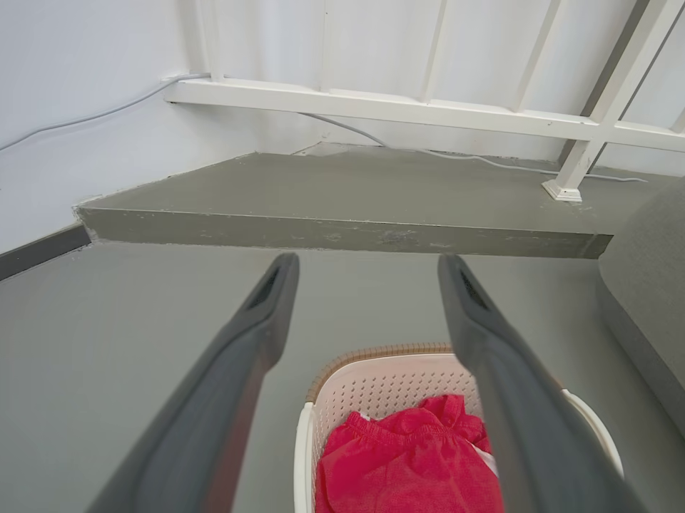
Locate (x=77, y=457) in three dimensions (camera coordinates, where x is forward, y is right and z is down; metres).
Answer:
(0.399, -0.303, 0.230)

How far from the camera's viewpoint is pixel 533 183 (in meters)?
0.821

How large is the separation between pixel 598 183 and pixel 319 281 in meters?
0.772

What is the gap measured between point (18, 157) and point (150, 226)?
205 millimetres

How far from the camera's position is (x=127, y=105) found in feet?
1.819

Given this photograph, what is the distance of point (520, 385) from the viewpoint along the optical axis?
65 mm

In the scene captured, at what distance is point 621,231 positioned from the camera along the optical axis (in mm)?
518

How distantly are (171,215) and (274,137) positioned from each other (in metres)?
0.321

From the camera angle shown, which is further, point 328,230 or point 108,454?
point 328,230

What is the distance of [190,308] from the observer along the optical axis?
22.05 inches

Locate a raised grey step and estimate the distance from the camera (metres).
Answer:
(342, 207), 0.675 metres

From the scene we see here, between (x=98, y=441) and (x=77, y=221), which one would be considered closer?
(x=98, y=441)

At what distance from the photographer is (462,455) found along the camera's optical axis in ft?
1.193

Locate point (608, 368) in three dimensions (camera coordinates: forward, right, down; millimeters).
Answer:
(537, 424, 179)

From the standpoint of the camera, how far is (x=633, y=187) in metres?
0.868

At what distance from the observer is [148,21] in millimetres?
514

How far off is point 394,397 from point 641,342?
379 millimetres

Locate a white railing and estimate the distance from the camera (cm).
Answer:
(471, 117), 65.0 cm

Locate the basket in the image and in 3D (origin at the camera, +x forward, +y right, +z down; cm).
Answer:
(385, 374), at (38.1, 4.6, 12.8)
